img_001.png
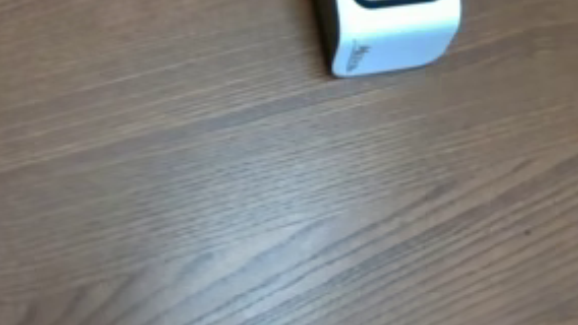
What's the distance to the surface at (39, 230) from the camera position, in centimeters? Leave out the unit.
43.8

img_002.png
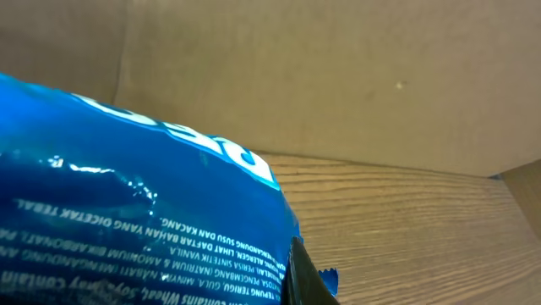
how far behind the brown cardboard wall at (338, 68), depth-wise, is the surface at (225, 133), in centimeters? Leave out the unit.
4.2

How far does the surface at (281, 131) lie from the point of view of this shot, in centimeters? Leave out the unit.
26.0

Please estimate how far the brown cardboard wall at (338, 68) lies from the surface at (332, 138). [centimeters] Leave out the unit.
10.2

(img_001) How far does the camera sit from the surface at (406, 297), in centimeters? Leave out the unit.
46.4

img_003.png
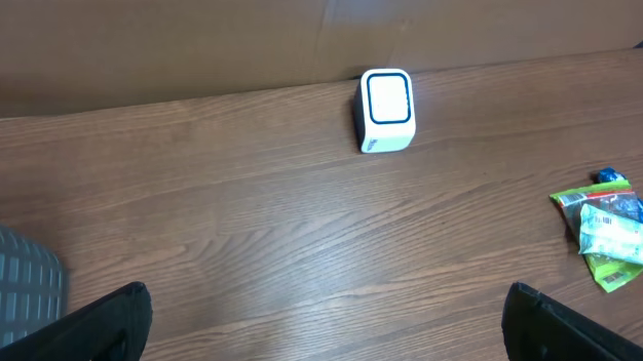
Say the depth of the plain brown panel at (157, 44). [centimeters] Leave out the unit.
48.0

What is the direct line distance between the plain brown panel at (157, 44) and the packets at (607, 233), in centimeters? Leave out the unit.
76.7

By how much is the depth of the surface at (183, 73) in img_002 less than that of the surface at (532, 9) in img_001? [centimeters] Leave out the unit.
37.0

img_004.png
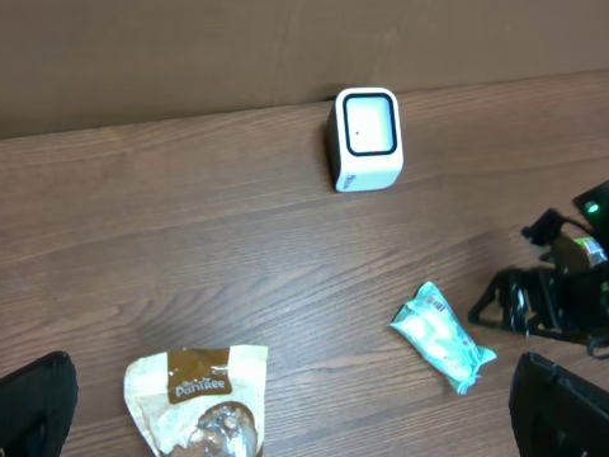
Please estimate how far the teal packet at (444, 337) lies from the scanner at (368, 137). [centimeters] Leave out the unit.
27.4

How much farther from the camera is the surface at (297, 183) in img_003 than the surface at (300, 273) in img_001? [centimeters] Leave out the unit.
10.4

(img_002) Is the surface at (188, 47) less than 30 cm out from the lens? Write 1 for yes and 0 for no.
1

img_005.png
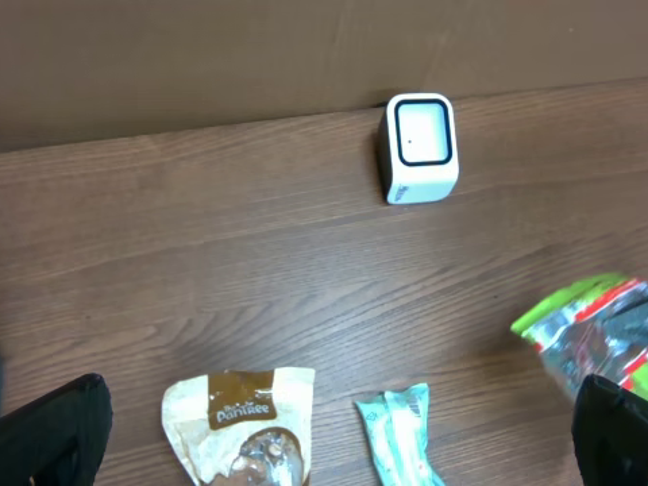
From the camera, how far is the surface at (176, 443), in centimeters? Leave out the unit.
43.8

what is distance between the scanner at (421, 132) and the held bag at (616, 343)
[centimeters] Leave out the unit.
31.7

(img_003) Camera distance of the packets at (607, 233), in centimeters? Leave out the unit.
54.3

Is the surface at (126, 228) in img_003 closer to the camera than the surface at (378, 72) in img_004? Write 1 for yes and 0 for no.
1

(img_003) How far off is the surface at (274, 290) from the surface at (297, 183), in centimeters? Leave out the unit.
17.6

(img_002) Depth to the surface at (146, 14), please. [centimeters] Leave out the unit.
13.8

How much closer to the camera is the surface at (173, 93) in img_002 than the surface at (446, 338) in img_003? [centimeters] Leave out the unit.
31.5

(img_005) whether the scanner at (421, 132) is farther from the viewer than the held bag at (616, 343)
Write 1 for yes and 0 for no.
1

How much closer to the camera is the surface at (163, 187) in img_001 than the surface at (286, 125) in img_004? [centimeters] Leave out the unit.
16.7

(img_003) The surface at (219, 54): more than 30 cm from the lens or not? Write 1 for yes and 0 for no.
1

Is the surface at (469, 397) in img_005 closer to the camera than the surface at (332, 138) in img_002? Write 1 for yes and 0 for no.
0

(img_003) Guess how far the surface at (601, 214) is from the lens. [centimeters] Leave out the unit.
55.6

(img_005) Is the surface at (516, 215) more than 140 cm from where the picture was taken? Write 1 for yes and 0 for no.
0

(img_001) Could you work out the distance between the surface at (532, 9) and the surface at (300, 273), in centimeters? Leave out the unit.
29.4

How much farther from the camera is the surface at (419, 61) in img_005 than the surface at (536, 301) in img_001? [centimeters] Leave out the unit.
10.4

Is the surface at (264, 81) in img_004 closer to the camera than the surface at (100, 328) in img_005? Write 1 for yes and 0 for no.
0

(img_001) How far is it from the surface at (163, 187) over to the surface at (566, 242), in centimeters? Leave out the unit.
30.3

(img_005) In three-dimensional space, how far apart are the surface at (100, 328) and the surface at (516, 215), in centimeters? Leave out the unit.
55.6

